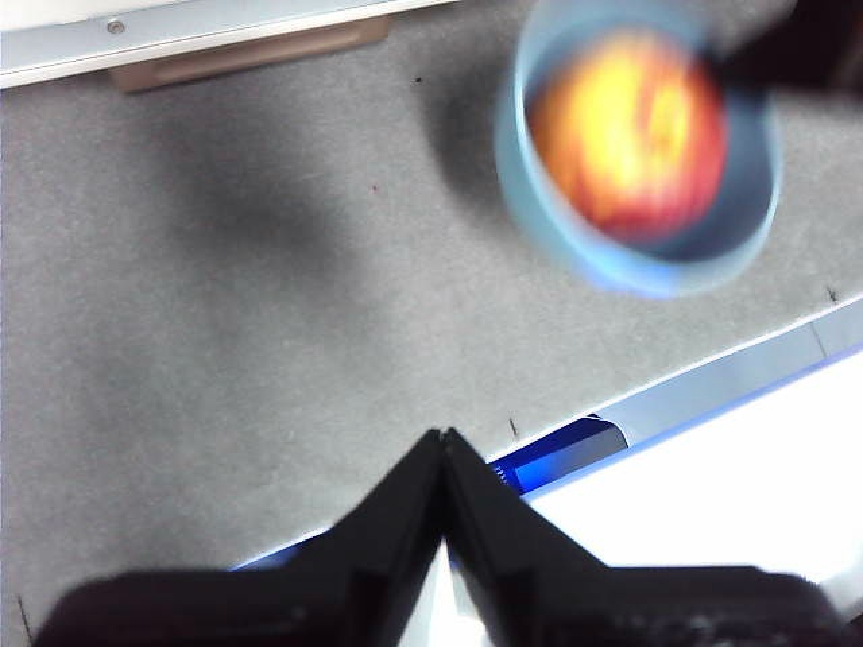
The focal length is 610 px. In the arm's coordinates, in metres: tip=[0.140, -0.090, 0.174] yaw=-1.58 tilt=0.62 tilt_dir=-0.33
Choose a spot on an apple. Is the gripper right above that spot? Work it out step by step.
Apple: at (627, 127)
Going straight down, the gripper lands at: (365, 470)
Gap right in the picture ≈ 0.099 m
Gap up in the picture ≈ 0.138 m
Picture right, in the arm's axes = (cos(yaw), sin(yaw)) = (cos(-1.58), sin(-1.58)) = (-0.009, -1.000)
Picture up, in the arm's axes = (-sin(yaw), cos(yaw)) = (1.000, -0.009)
Move = gap right * picture right + gap up * picture up = 0.099 * (-0.009, -1.000) + 0.138 * (1.000, -0.009) = (0.137, -0.100) m
Goal = tip + move = (0.140, -0.090) + (0.137, -0.100) = (0.277, -0.190) m
Length of the move = sqrt(0.137^2 + (-0.100)^2) = 0.170 m
Lined up (within 0.02 m)? 0.170 >= 0.02, so no
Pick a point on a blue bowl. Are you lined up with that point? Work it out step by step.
Blue bowl: at (711, 252)
Going straight down, the gripper lands at: (365, 470)
Gap right in the picture ≈ 0.144 m
Gap up in the picture ≈ 0.092 m
Picture right, in the arm's axes = (cos(yaw), sin(yaw)) = (cos(-1.58), sin(-1.58)) = (-0.009, -1.000)
Picture up, in the arm's axes = (-sin(yaw), cos(yaw)) = (1.000, -0.009)
Move = gap right * picture right + gap up * picture up = 0.144 * (-0.009, -1.000) + 0.092 * (1.000, -0.009) = (0.091, -0.145) m
Goal = tip + move = (0.140, -0.090) + (0.091, -0.145) = (0.231, -0.235) m
Length of the move = sqrt(0.091^2 + (-0.145)^2) = 0.171 m
Lined up (within 0.02 m)? 0.171 >= 0.02, so no
